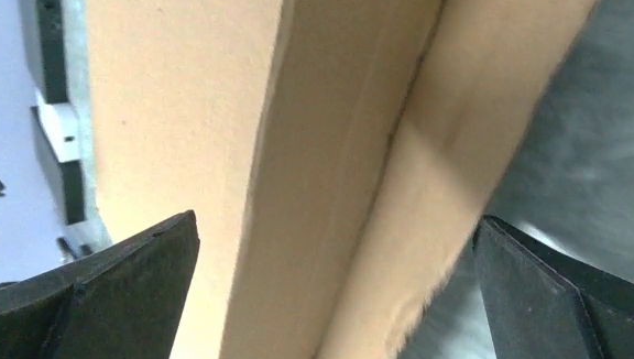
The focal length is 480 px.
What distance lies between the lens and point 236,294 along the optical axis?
0.186 metres

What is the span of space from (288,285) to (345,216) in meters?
0.039

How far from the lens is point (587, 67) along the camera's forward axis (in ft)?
0.411

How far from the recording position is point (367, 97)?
0.151 metres

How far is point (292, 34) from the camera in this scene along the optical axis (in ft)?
0.410

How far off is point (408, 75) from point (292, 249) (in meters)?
0.078

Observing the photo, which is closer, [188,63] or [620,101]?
[620,101]

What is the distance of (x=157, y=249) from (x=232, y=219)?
48 millimetres

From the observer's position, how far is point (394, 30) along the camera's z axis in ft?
0.454

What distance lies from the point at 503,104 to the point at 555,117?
19 mm

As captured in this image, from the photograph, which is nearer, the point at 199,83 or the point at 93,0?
the point at 199,83

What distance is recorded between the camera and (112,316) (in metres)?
0.101

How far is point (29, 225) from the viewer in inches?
34.54

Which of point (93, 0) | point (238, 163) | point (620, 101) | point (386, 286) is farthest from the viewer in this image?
point (93, 0)

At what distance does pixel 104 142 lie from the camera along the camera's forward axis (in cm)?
29.0

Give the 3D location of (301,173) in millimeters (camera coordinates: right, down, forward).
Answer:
(-5, -2, 159)

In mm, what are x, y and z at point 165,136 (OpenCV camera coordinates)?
(-64, -19, 207)

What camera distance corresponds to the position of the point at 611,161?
126mm

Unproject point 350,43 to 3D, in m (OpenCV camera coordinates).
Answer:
(0.010, -0.039, 0.135)

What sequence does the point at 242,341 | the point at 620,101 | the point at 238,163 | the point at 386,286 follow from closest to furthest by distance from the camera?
the point at 620,101
the point at 238,163
the point at 386,286
the point at 242,341

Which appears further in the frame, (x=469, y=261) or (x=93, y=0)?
(x=93, y=0)

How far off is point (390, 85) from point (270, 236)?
0.222ft

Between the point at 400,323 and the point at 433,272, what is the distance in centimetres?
3.3
